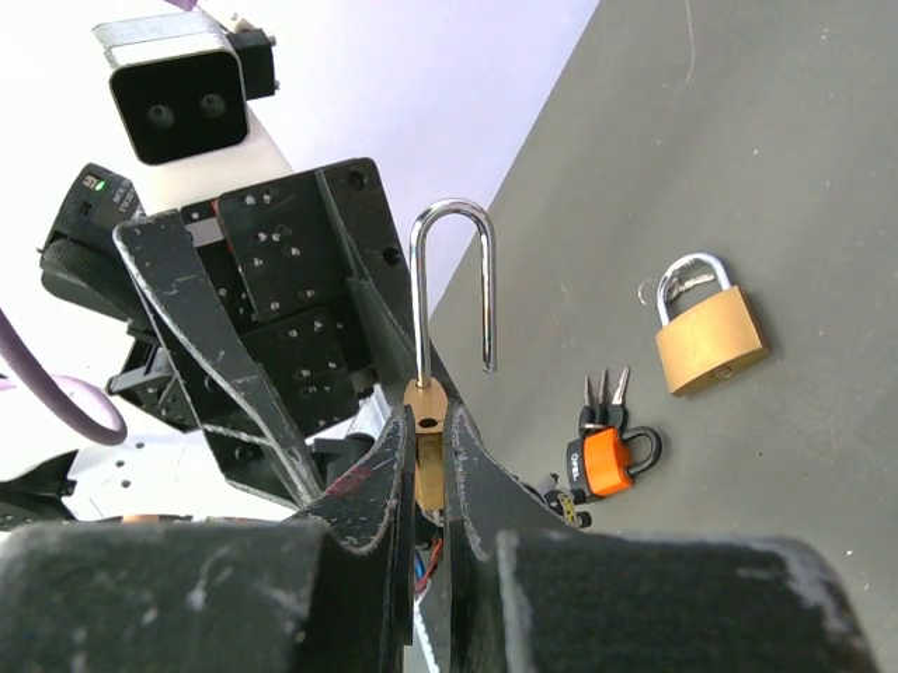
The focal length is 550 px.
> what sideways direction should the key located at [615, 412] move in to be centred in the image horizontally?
Left.
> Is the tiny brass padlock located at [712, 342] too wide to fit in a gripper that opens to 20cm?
No.
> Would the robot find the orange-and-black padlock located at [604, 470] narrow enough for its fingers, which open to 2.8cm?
No.
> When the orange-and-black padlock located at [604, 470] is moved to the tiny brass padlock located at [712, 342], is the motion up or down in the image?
Up.
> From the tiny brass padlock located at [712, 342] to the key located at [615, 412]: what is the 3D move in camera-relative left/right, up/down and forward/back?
Left 4.2cm, then down 5.3cm, then forward 6.6cm.
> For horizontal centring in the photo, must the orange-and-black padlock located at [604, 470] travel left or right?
Left.
